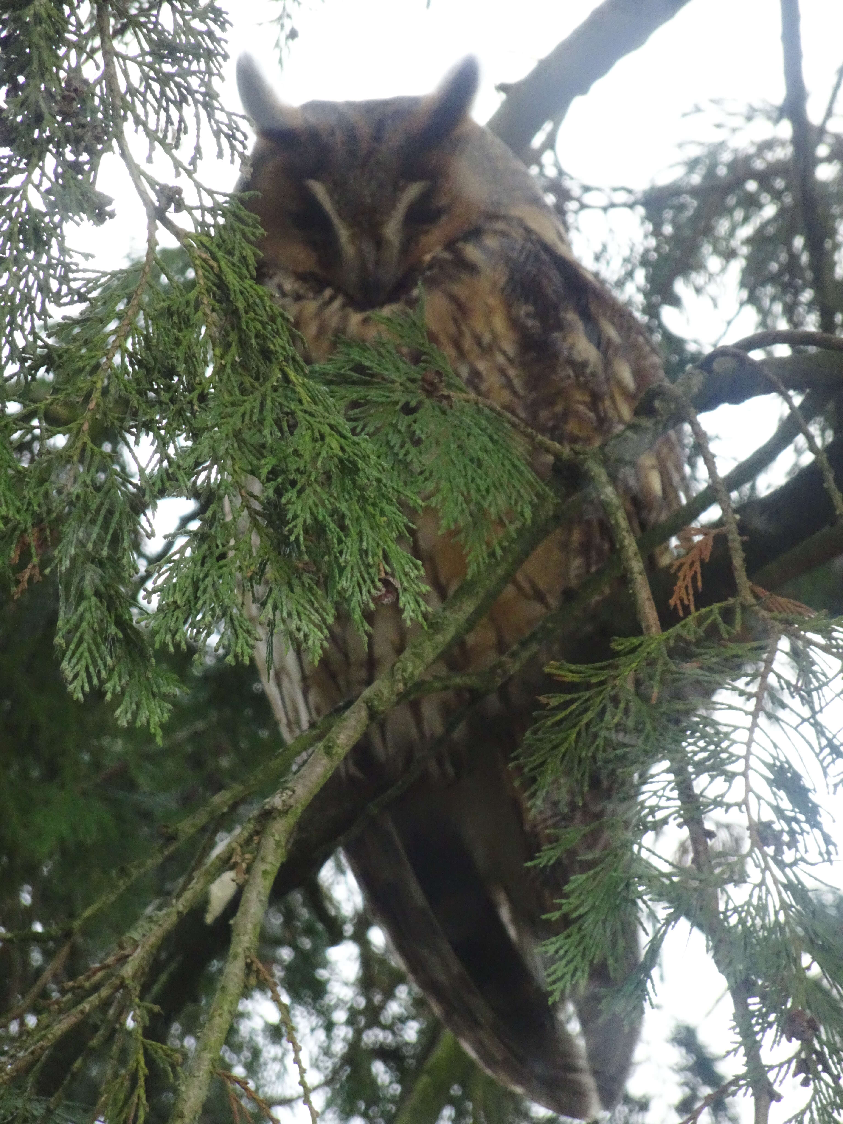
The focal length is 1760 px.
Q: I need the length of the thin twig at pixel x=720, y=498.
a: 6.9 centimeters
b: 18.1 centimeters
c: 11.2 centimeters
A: a
